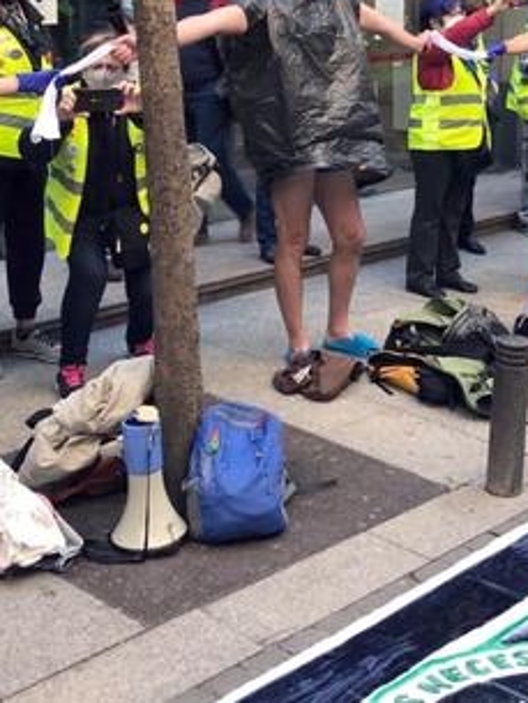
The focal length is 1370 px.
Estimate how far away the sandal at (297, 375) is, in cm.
618.4
